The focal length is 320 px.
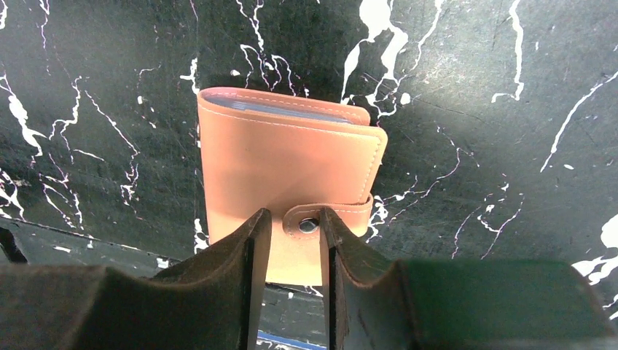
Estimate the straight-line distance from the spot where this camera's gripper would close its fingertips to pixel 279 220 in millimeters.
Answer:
8

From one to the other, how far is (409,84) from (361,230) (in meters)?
0.070

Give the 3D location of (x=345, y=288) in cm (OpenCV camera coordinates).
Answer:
(0.8, 2.5, 7.0)

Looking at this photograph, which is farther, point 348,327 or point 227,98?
point 227,98

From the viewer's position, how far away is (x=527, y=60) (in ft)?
0.380

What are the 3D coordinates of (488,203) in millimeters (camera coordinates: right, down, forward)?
(88, 12, 154)

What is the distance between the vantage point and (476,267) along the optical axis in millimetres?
34

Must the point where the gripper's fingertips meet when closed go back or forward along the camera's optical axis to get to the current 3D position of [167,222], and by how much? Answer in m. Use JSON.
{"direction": "forward", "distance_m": 0.044}

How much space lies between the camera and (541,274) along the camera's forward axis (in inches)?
1.31

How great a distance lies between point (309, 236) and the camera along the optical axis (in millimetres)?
157

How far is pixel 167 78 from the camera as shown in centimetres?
13.9

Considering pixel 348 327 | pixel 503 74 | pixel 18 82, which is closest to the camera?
pixel 348 327

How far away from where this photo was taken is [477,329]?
30 mm

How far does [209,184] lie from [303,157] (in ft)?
0.159

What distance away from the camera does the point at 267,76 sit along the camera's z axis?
5.24 inches

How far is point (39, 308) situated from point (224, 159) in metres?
0.107

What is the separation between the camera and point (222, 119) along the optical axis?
0.410 ft

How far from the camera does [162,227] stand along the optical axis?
0.197 m

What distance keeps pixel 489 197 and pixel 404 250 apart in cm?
5.4

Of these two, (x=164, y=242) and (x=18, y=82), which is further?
(x=164, y=242)

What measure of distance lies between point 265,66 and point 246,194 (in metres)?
0.056

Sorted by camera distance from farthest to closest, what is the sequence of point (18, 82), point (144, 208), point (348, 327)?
point (144, 208)
point (18, 82)
point (348, 327)

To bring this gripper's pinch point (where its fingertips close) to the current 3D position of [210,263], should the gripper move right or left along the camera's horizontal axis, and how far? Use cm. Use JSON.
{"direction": "left", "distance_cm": 1.8}

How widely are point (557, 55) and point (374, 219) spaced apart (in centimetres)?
10.4

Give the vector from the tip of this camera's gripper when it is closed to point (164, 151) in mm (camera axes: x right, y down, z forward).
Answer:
(-67, -32, 13)

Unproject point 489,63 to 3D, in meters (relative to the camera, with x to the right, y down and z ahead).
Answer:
(0.068, -0.043, 0.118)
